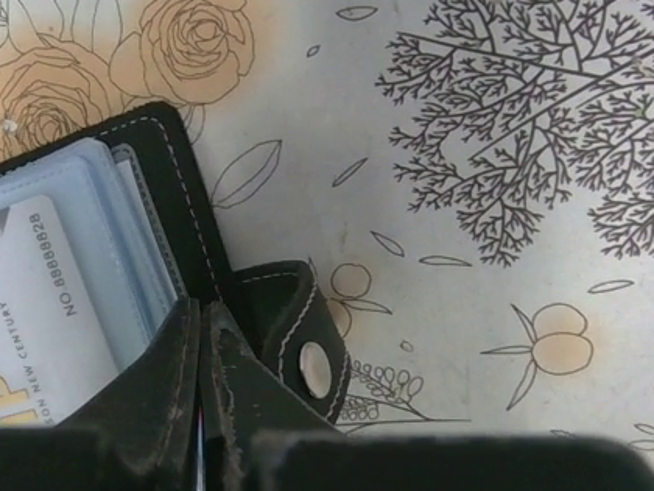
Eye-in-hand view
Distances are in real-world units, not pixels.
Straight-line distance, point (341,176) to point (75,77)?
Around 6.5 centimeters, point to point.

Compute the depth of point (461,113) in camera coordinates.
Estimated at 13.8 centimeters.

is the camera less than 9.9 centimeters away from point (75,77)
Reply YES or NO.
NO

